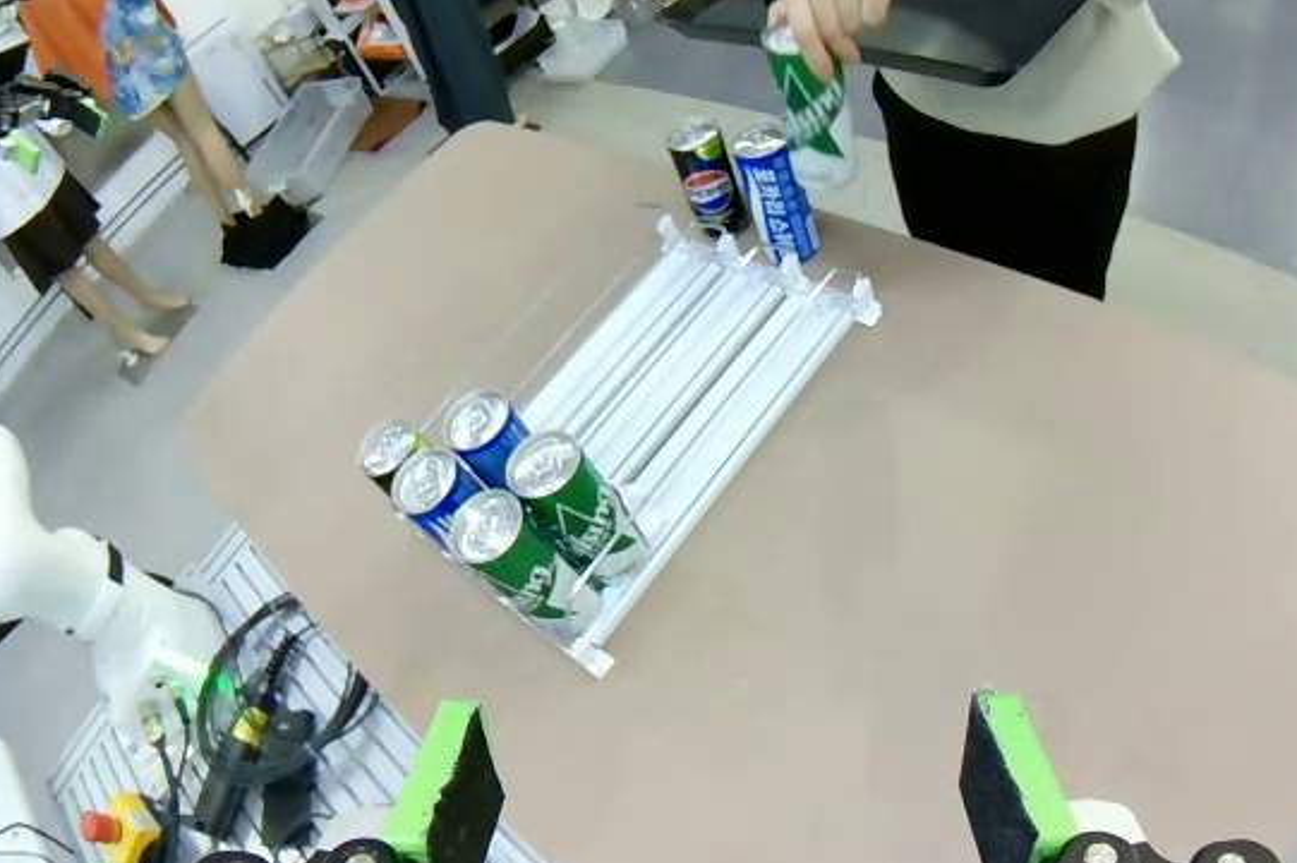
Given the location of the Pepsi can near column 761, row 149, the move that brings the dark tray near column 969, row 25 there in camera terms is 17.1 cm to the left, 10.1 cm down and 4.9 cm forward.
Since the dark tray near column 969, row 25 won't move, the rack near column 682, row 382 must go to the right in the image to meet it.
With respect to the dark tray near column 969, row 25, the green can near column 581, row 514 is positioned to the left in the frame.
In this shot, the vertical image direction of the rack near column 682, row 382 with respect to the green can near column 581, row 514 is up.
